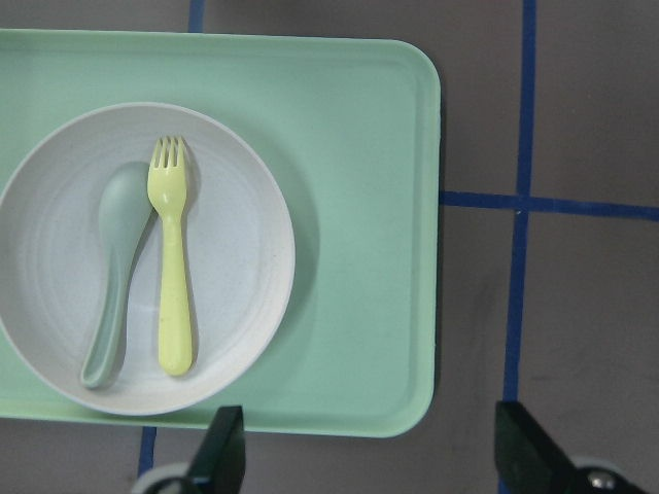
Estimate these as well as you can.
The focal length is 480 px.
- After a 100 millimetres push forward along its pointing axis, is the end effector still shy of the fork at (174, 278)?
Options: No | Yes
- Yes
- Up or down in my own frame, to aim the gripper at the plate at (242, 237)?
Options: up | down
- up
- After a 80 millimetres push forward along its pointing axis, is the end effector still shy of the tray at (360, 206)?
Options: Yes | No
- Yes
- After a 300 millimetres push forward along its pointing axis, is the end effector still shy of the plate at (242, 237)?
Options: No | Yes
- No
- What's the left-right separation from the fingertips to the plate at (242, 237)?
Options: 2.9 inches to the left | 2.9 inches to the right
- 2.9 inches to the left
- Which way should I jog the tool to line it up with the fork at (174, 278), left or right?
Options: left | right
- left
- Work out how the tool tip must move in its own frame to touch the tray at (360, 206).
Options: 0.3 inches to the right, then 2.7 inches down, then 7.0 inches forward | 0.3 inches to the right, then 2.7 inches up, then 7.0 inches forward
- 0.3 inches to the right, then 2.7 inches up, then 7.0 inches forward
